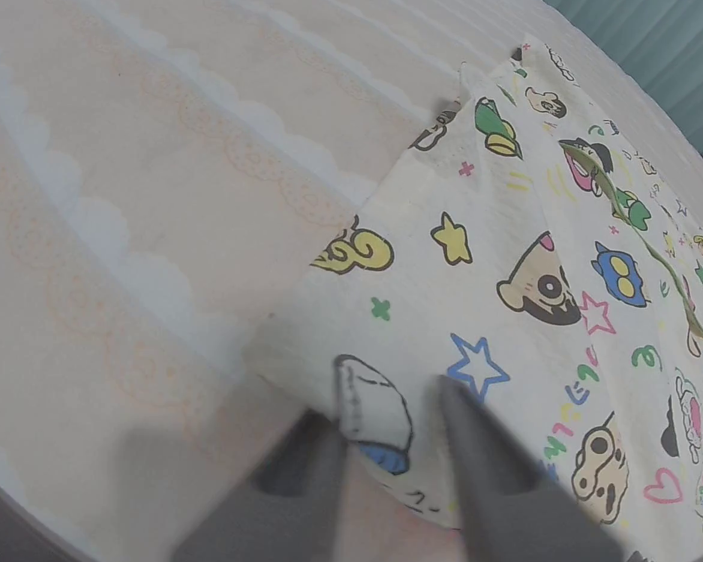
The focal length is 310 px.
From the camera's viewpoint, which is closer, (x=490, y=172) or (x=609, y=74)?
(x=490, y=172)

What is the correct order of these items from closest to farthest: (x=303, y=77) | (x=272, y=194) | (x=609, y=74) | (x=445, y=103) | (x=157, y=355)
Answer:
(x=157, y=355) → (x=272, y=194) → (x=303, y=77) → (x=445, y=103) → (x=609, y=74)

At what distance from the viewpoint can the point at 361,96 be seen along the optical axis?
145 mm

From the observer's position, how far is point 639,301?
14.3cm

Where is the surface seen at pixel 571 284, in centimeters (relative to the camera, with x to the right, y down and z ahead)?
(11.0, 0.6, 13.4)

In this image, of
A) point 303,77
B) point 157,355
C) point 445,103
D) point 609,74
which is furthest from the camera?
point 609,74

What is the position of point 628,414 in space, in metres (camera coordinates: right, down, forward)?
(0.130, 0.073, 0.114)

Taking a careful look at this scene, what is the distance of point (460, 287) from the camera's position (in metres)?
0.114

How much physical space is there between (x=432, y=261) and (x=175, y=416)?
96 mm

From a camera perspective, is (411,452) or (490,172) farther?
(490,172)

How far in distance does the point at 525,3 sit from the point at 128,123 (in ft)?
2.858

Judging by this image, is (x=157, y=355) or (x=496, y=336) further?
(x=496, y=336)

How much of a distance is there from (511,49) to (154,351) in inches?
16.14

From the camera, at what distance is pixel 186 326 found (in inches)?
3.39

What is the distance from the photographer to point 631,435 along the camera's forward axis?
110 millimetres

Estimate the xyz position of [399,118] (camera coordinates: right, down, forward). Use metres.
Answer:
(0.024, -0.085, 0.147)

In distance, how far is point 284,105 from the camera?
0.416 feet

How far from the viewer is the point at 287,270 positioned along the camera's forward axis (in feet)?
0.330

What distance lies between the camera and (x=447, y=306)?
109mm

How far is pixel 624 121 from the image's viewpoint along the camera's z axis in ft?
1.082

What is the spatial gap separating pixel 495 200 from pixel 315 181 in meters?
0.086

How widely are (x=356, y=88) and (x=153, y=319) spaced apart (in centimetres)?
14.3

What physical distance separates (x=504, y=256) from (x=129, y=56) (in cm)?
20.2
